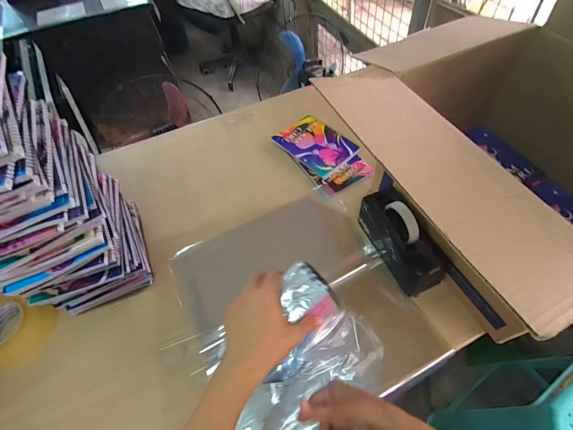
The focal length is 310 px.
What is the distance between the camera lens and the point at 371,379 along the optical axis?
0.54m

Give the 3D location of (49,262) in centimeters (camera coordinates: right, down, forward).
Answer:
(-35.1, 7.2, 48.2)

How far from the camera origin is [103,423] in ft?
1.71

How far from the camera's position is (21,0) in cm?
206.8

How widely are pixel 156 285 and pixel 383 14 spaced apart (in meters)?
1.49

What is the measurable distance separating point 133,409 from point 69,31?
225.1 centimetres

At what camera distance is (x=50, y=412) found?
20.94 inches

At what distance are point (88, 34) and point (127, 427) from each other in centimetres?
227.8

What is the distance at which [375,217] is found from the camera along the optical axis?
24.55 inches

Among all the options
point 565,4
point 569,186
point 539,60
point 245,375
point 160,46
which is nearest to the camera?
point 245,375

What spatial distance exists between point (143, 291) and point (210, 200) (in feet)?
0.81

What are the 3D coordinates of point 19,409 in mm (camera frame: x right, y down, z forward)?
(-444, 325, 538)

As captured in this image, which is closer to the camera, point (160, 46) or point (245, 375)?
point (245, 375)

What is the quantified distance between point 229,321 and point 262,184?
49.6 cm

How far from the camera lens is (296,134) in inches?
35.05

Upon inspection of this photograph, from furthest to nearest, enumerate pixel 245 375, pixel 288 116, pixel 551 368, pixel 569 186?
pixel 551 368
pixel 288 116
pixel 569 186
pixel 245 375

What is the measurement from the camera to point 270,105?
950mm

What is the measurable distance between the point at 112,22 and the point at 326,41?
1.35 m

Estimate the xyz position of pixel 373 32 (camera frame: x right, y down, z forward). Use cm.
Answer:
(43.2, -89.3, 152.0)

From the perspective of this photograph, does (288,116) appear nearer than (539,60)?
No

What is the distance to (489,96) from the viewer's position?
74.3cm

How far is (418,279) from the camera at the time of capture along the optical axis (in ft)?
1.83

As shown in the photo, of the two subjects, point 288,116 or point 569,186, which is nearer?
point 569,186
